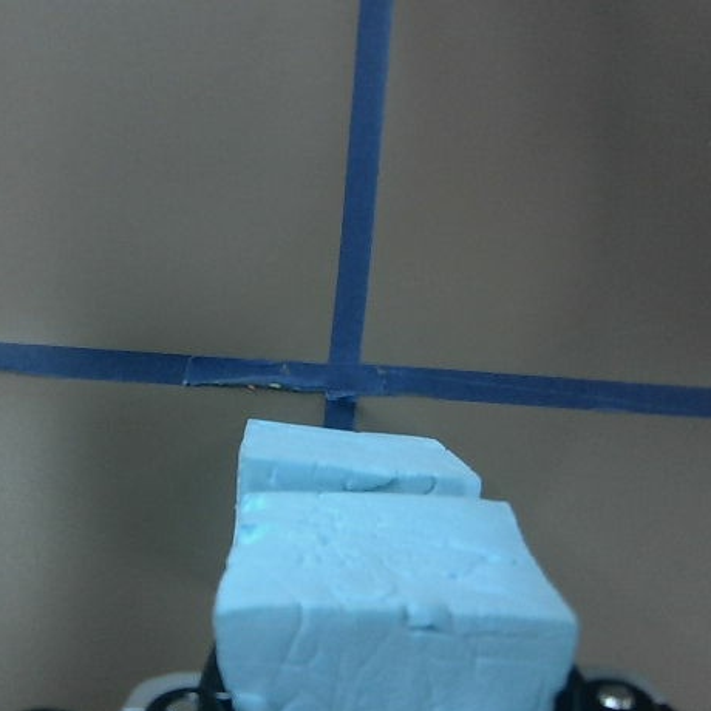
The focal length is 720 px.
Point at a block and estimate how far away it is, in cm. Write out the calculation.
Pixel: (382, 617)
Edges: (214, 616), (574, 616)
Size in pixels = 574 - 214 = 360 px
Actual size ≈ 5.8 cm
Distance = focal length · actual size / size in pixels = 720 · 5.8 / 360 = 11.6 cm
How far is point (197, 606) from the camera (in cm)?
23.5
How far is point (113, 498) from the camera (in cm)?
23.1
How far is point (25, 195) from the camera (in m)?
0.223
